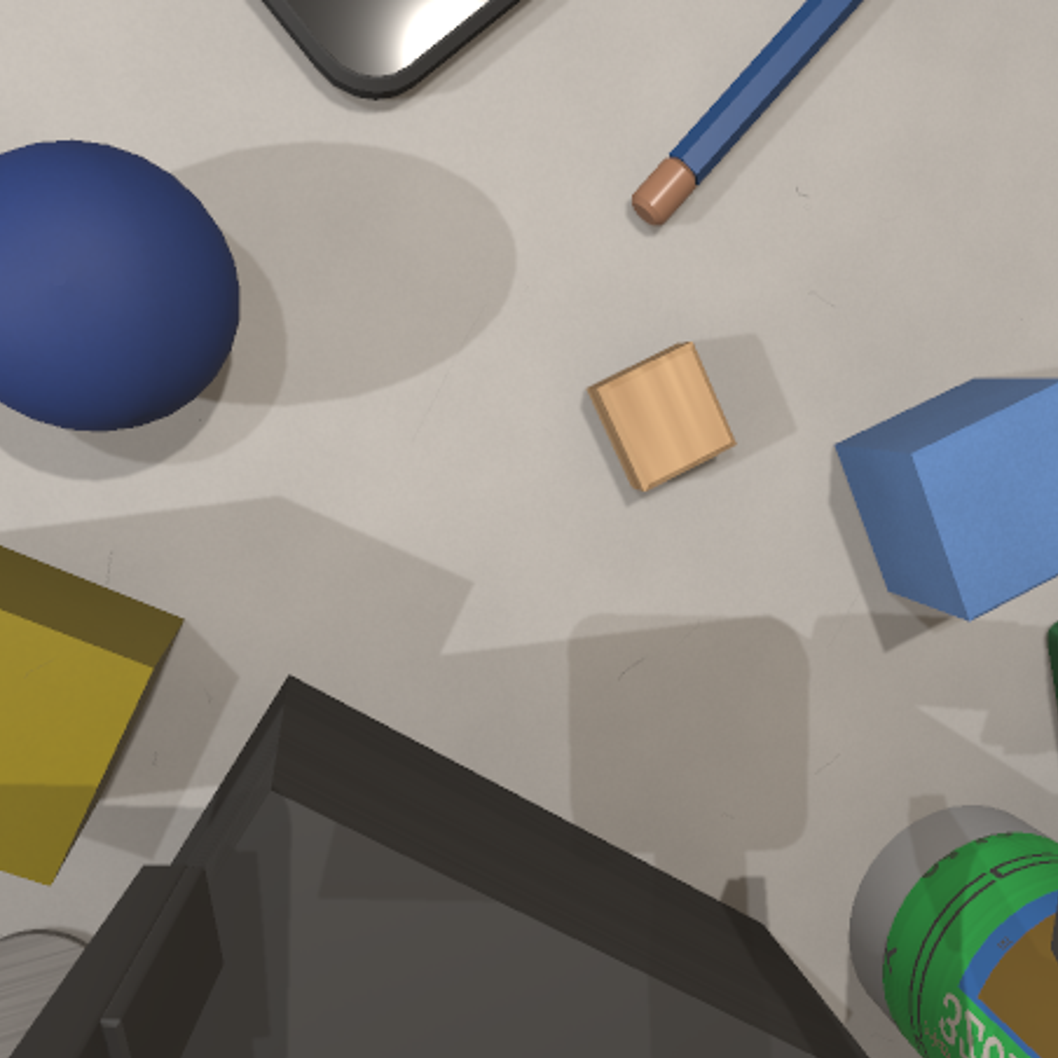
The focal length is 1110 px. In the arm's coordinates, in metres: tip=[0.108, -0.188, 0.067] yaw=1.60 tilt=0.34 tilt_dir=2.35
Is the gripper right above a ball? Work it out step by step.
Ball: pixel (83, 286)
Spot straight below the gripper: (518, 702)
Offset right in the picture ~ -0.059 m
Offset up in the picture ~ 0.070 m
Picture right, in the arm's axes = (cos(yaw), sin(yaw)) = (cos(1.60), sin(1.60)) = (-0.029, 1.000)
Picture up, in the arm's axes = (-sin(yaw), cos(yaw)) = (-1.000, -0.029)
Move = offset right * picture right + offset up * picture up = -0.059 * (-0.029, 1.000) + 0.070 * (-1.000, -0.029) = (-0.068, -0.061) m
Target = tip + move = (0.108, -0.188) + (-0.068, -0.061) = (0.040, -0.249) m
Distance to move = sqrt((-0.068)**2 + (-0.061)**2) = 0.091 m
Lined up (within 0.02 m)? 0.091 >= 0.02, so no
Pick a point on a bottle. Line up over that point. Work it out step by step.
Bottle: pixel (1005, 991)
Spot straight below the gripper: (518, 702)
Offset right in the picture ~ 0.071 m
Offset up in the picture ~ -0.042 m
Picture right, in the arm's axes = (cos(yaw), sin(yaw)) = (cos(1.60), sin(1.60)) = (-0.029, 1.000)
Picture up, in the arm's axes = (-sin(yaw), cos(yaw)) = (-1.000, -0.029)
Move = offset right * picture right + offset up * picture up = 0.071 * (-0.029, 1.000) + (-0.042) * (-1.000, -0.029) = (0.040, 0.072) m
Target = tip + move = (0.108, -0.188) + (0.040, 0.072) = (0.148, -0.116) m
Distance to move = sqrt(0.040**2 + 0.072**2) = 0.082 m
Lined up to begin with (within 0.02 m)? 0.082 >= 0.02, so no
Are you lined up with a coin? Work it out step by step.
Coin: pixel (10, 988)
Spot straight below the gripper: (518, 702)
Offset right in the picture ~ -0.087 m
Offset up in the picture ~ -0.041 m
Picture right, in the arm's axes = (cos(yaw), sin(yaw)) = (cos(1.60), sin(1.60)) = (-0.029, 1.000)
Picture up, in the arm's axes = (-sin(yaw), cos(yaw)) = (-1.000, -0.029)
Move = offset right * picture right + offset up * picture up = -0.087 * (-0.029, 1.000) + (-0.041) * (-1.000, -0.029) = (0.044, -0.086) m
Target = tip + move = (0.108, -0.188) + (0.044, -0.086) = (0.152, -0.274) m
Distance to move = sqrt(0.044**2 + (-0.086)**2) = 0.097 m
Lined up (within 0.02 m)? 0.097 >= 0.02, so no
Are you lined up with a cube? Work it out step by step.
Cube: pixel (8, 703)
Spot straight below the gripper: (518, 702)
Offset right in the picture ~ -0.074 m
Offset up in the picture ~ 0.016 m
Picture right, in the arm's axes = (cos(yaw), sin(yaw)) = (cos(1.60), sin(1.60)) = (-0.029, 1.000)
Picture up, in the arm's axes = (-sin(yaw), cos(yaw)) = (-1.000, -0.029)
Move = offset right * picture right + offset up * picture up = -0.074 * (-0.029, 1.000) + 0.016 * (-1.000, -0.029) = (-0.014, -0.074) m
Target = tip + move = (0.108, -0.188) + (-0.014, -0.074) = (0.094, -0.262) m
Distance to move = sqrt((-0.014)**2 + (-0.074)**2) = 0.075 m
Lined up (within 0.02 m)? 0.075 >= 0.02, so no
